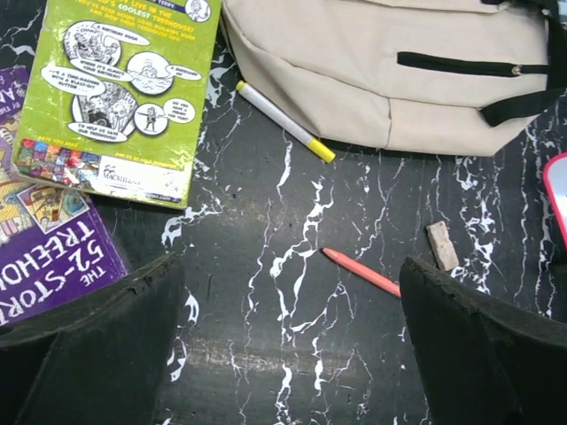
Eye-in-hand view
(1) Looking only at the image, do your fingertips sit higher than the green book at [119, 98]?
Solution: No.
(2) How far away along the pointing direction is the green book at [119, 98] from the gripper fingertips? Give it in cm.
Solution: ~19.3 cm.
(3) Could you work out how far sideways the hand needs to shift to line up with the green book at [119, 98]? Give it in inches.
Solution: 5.7 in to the left.
